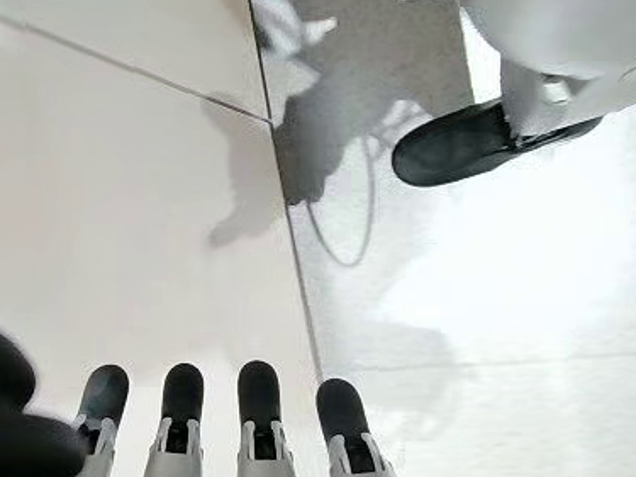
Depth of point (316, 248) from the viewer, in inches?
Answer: 24.6
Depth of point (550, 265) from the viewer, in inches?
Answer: 23.4
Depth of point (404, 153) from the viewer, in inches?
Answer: 23.1
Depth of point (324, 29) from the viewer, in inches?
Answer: 23.9
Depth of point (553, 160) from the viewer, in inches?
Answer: 23.0
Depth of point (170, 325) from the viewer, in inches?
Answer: 11.2
